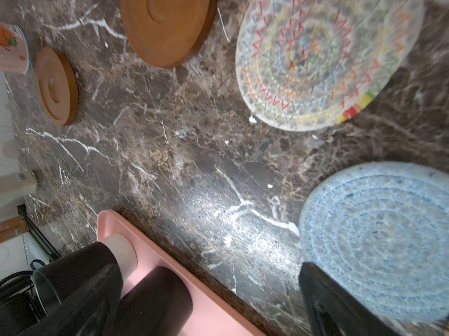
Input: Tell me the gap between the fingertips and the brown disc @ x=166, y=26. I need it in mm. No need to be exact. Answer in a sentence.
Output: Measured from the fingertips, the brown disc @ x=166, y=26 is 195 mm away.
